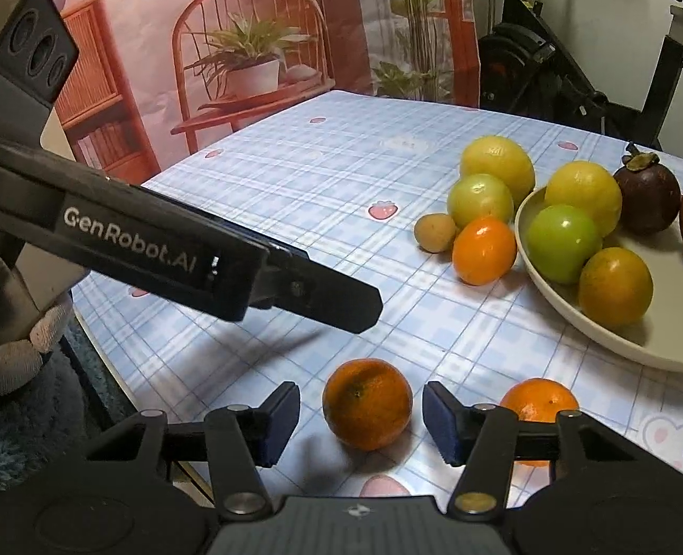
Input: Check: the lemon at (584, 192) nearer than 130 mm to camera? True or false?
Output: False
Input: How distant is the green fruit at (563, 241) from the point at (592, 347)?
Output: Approx. 60 mm
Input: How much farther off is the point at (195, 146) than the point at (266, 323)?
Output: Approx. 737 mm
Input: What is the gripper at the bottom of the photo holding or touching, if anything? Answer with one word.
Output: Nothing
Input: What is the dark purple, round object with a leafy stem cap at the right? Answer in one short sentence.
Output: It is a mangosteen.
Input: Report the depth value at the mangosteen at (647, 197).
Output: Approx. 206 mm
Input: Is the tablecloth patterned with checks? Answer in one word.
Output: Yes
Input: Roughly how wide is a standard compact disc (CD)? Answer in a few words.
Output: About 12 centimetres
